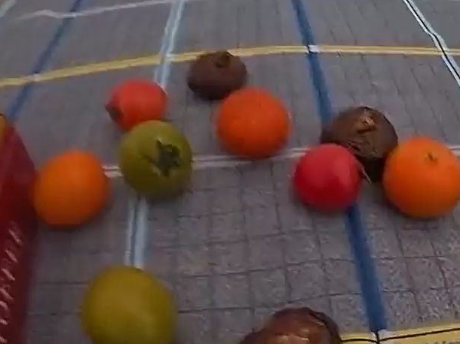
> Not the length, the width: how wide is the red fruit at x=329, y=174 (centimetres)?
4 centimetres.
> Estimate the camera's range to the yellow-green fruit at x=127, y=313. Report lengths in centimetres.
19 centimetres.
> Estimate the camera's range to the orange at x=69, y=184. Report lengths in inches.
9 inches.
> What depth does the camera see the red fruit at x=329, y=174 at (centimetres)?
24 centimetres.
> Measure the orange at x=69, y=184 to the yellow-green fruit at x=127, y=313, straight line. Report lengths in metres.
0.09 metres.
